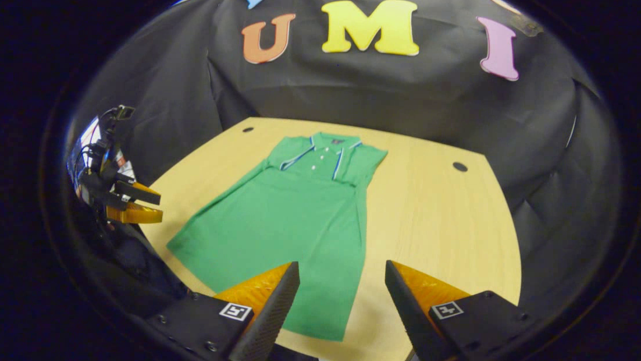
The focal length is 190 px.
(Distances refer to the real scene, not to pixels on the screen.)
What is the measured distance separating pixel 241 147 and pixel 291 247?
0.510 metres

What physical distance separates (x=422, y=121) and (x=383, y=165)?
284 millimetres

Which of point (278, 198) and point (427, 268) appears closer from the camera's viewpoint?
point (427, 268)

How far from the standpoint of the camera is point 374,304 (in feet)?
0.675

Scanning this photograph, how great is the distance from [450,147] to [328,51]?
622 mm

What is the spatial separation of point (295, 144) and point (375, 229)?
426mm

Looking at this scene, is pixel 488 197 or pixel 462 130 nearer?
pixel 488 197

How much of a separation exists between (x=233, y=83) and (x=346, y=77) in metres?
0.614

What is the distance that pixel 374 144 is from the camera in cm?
59.3

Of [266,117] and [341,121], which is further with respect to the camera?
[266,117]

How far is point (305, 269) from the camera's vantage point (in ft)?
0.882

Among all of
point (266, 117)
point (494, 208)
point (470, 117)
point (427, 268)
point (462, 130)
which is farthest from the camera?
point (266, 117)

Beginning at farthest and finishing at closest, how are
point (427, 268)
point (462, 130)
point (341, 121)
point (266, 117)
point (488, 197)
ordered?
point (266, 117), point (341, 121), point (462, 130), point (488, 197), point (427, 268)

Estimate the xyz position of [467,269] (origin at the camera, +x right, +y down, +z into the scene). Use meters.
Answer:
(0.256, 0.181, 0.213)

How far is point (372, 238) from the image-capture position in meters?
0.310

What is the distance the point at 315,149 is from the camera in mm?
579

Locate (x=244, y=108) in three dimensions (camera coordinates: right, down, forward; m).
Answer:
(-0.429, -0.445, 0.890)

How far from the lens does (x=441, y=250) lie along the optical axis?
0.862 feet

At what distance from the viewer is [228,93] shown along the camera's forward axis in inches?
32.51

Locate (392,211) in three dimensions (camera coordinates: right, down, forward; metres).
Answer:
(0.148, 0.072, 0.358)

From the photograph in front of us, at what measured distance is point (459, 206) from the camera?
33.8cm

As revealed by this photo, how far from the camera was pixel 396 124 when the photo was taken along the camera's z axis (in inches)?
24.71

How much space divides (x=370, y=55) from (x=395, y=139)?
36.8 cm
